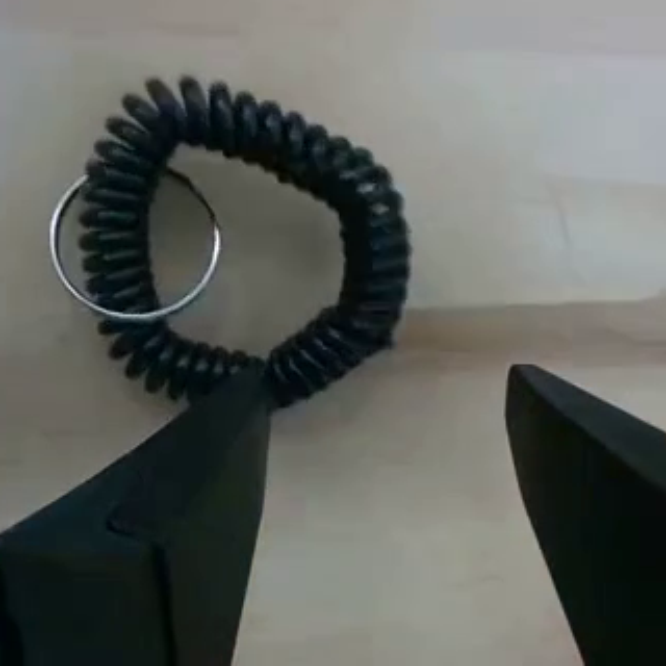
Q1. From this vantage point, how far off is the black spring keychain at x=246, y=240 in inches?
A1. approximately 4.4 inches

Q2. side-to-side offset of the black spring keychain at x=246, y=240 from fingertips
[inches]
A2. left: 1.0 inches

Q3. How far up or down in the gripper frame must the TCP shift to be aligned with the black spring keychain at x=246, y=240 in inches?
A3. up: 0.9 inches

